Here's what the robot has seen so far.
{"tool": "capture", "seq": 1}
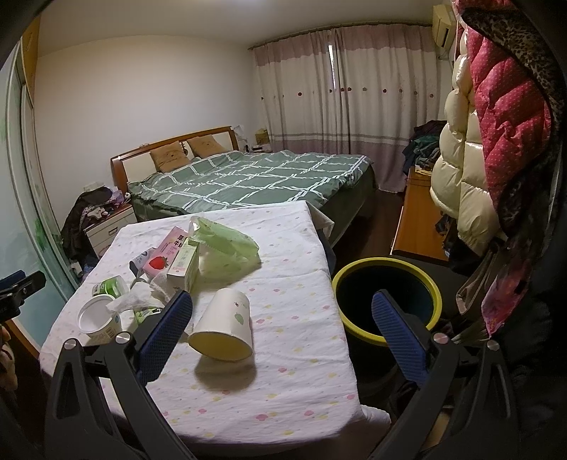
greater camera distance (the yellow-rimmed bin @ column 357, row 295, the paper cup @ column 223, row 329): the yellow-rimmed bin
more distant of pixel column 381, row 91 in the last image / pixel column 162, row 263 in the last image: pixel column 381, row 91 in the last image
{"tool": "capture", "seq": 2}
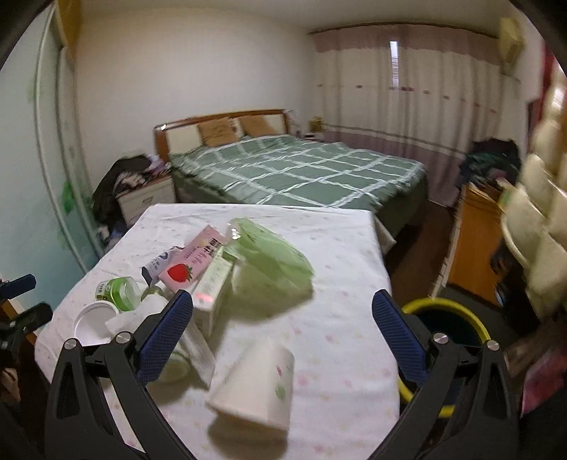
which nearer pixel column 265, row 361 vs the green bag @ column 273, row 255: pixel column 265, row 361
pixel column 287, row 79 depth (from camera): 2.693 meters
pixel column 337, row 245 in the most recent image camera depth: 0.414 meters
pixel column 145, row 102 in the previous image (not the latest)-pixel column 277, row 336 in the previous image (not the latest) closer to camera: pixel column 277, row 336 in the previous image (not the latest)
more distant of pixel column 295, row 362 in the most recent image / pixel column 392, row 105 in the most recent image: pixel column 392, row 105 in the most recent image
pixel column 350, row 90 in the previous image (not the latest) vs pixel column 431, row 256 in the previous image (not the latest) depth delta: 1.788 meters
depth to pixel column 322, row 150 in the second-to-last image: 3.022 meters
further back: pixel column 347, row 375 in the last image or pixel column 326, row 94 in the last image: pixel column 326, row 94 in the last image
